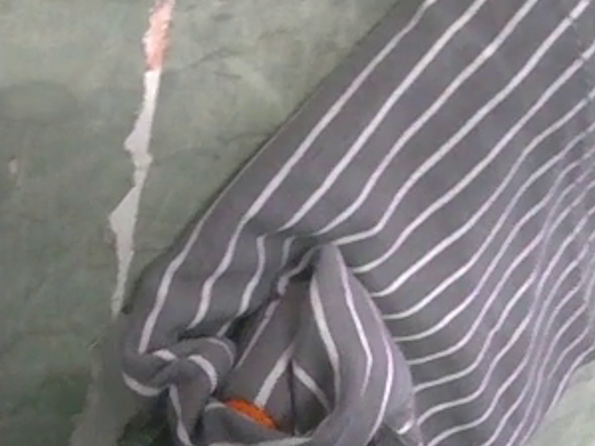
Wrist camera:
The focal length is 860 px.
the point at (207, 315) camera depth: 136 mm
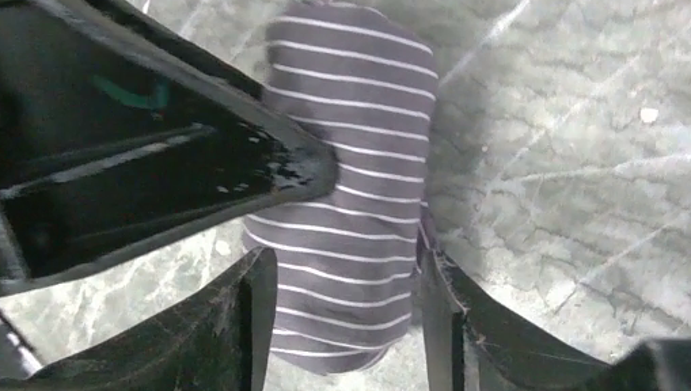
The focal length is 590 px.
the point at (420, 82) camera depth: 164 mm
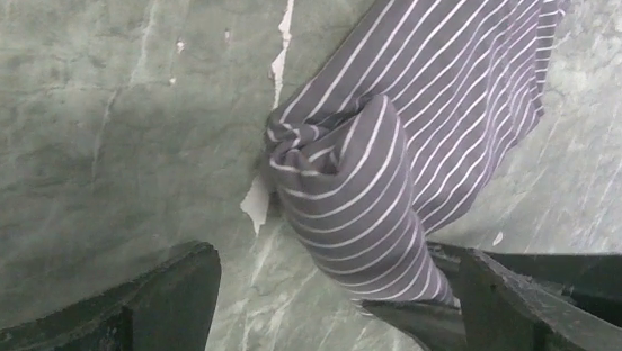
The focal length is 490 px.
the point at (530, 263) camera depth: 169 mm
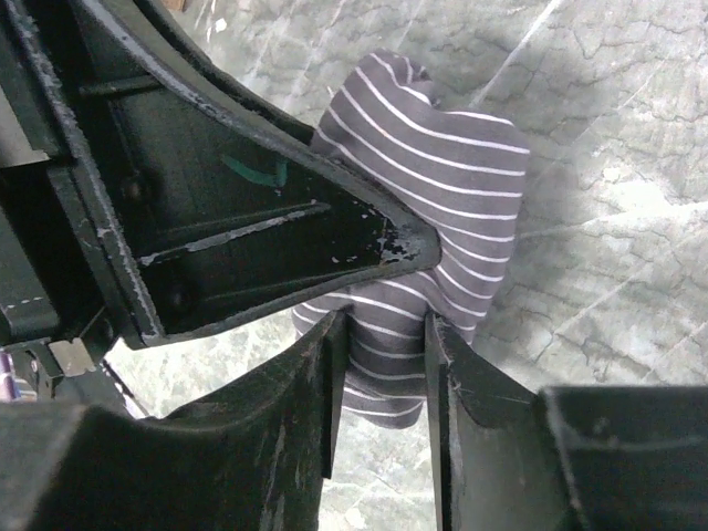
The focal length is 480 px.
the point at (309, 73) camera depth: 207 mm
